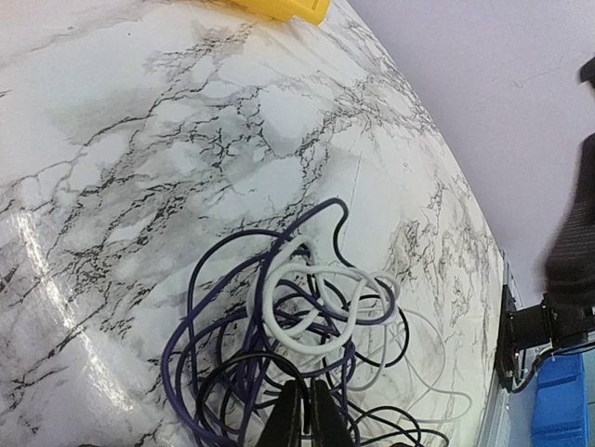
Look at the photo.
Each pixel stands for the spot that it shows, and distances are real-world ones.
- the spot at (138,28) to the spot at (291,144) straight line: 11.9 cm.
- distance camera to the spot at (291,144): 18.9 cm.
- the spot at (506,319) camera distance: 38.2 cm.
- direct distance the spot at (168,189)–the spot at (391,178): 20.3 cm.
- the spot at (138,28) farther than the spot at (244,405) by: 3.0 cm.
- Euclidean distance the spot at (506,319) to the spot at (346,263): 35.6 cm.
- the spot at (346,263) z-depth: 18.3 cm.
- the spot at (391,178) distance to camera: 27.1 cm.
